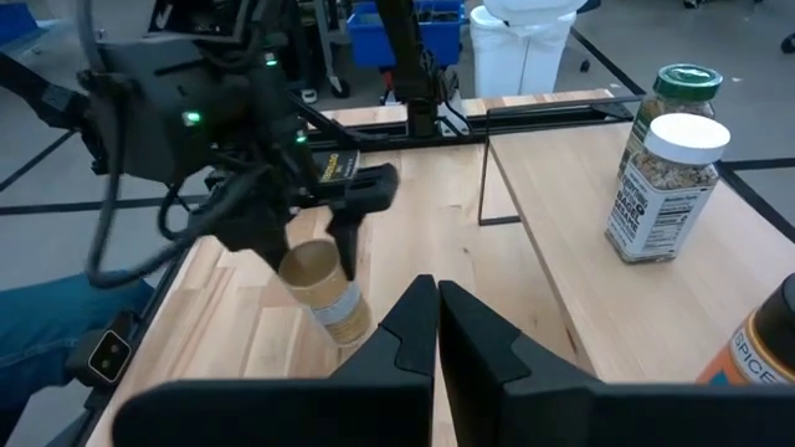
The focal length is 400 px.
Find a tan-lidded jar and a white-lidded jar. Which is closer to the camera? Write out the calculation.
Tan-lidded jar: at (313, 277), depth ~ 34.9 cm
White-lidded jar: at (668, 179), depth ~ 26.3 cm
Depths: 26.3 < 34.9
Closer to the camera: white-lidded jar
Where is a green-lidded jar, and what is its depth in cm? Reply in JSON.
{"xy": [686, 87], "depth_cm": 30.8}
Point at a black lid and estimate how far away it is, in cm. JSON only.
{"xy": [774, 322], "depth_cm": 16.0}
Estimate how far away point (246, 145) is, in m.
0.285
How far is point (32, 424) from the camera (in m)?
1.093
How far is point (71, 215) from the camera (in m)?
1.932
